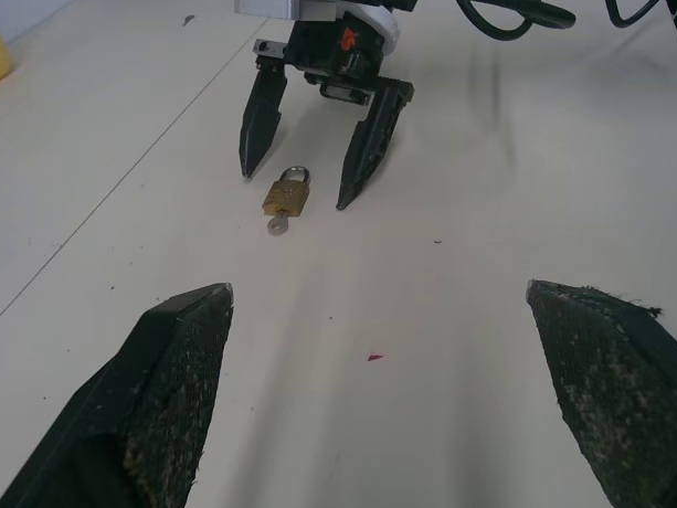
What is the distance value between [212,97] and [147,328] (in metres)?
0.36

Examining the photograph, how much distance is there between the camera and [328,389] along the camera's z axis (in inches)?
7.42

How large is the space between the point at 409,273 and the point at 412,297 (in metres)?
0.01

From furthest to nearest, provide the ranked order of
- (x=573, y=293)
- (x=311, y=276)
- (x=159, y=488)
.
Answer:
(x=311, y=276) > (x=573, y=293) > (x=159, y=488)

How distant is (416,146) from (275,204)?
0.10 m

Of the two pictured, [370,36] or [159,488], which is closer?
[159,488]

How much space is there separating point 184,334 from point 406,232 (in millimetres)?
179

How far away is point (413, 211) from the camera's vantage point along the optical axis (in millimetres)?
249

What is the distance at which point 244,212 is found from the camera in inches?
10.81

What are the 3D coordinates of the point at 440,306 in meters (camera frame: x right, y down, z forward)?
(0.048, 0.025, 0.205)

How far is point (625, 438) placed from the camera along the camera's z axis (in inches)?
2.66

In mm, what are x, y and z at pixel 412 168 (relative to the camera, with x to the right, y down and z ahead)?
(47, -54, 273)

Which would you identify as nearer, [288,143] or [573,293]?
[573,293]

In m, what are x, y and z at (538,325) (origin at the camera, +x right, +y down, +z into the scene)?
(0.045, 0.016, 0.097)

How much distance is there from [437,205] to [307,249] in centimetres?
7.8

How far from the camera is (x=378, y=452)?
0.550 feet

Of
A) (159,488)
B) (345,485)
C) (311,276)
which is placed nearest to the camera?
(159,488)

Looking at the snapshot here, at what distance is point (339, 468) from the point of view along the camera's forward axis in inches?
6.53

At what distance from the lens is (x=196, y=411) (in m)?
0.08

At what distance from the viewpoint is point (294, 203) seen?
0.26 meters

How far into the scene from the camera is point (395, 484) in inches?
6.25

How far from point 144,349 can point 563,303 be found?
0.08 meters
